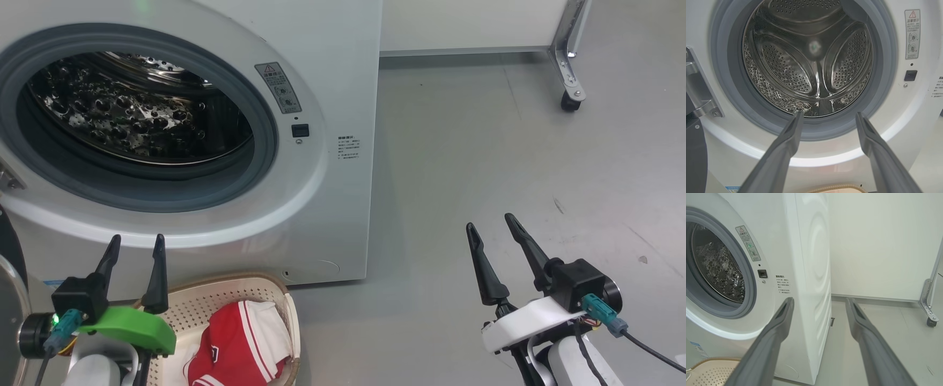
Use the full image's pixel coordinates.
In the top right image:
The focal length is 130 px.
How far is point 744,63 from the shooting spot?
0.31 metres

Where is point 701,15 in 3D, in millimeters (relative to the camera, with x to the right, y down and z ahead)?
(-156, -112, 197)

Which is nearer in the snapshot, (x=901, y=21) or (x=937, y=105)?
(x=901, y=21)

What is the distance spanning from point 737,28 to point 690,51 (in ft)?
0.26

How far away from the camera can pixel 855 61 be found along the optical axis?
1.794ft

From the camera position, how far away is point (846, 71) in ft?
1.86

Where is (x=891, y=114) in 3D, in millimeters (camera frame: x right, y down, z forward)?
(171, 40, 269)

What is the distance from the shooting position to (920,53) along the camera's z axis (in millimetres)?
208

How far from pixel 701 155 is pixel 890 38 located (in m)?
0.37

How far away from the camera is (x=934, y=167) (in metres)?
0.48

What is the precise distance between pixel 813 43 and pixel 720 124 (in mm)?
390

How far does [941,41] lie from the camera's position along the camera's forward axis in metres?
0.18

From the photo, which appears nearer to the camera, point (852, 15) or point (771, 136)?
point (852, 15)

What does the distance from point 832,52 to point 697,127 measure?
453 mm

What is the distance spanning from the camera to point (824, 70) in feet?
1.85

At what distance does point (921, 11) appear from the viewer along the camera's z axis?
179 mm

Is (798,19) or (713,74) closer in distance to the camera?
(713,74)

